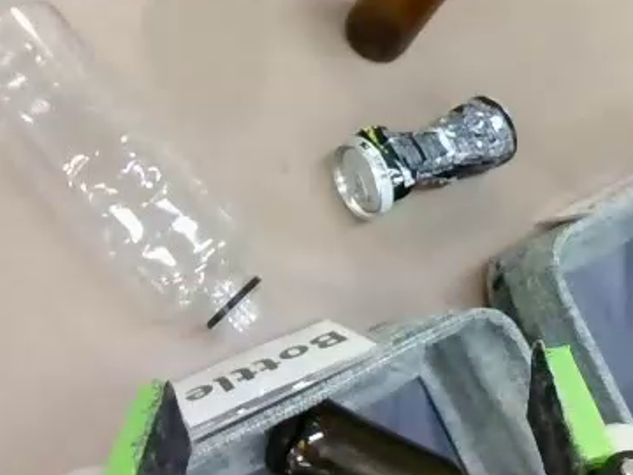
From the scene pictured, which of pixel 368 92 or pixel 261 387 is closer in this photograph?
pixel 261 387

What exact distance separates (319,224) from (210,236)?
104 millimetres

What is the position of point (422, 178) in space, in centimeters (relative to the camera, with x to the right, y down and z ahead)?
(7.2, -3.9, 42.4)

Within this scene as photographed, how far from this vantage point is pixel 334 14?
0.489m

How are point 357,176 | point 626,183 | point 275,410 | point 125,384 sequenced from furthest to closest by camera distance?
1. point 626,183
2. point 357,176
3. point 125,384
4. point 275,410

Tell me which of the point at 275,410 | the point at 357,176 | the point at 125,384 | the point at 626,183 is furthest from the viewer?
the point at 626,183

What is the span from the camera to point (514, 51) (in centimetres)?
53.8

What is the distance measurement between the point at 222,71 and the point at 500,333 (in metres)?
0.263

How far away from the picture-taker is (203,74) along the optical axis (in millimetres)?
440

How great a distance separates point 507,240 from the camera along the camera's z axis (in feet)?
1.568

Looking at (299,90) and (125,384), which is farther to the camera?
(299,90)

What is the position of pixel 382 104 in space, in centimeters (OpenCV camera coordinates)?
(5.0, -10.1, 47.8)

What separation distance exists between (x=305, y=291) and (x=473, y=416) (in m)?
0.143

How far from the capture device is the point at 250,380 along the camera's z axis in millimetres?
350

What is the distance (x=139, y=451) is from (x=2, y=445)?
282mm

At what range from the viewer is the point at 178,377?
378 mm

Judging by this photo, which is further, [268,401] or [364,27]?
[364,27]

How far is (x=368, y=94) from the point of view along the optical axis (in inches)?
18.78

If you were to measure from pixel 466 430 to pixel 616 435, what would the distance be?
327 millimetres

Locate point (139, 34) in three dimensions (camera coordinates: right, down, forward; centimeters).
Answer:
(-12.8, -14.6, 43.4)

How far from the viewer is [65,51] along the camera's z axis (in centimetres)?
33.6

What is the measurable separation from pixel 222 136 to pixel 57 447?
231mm

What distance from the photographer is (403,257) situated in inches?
17.58
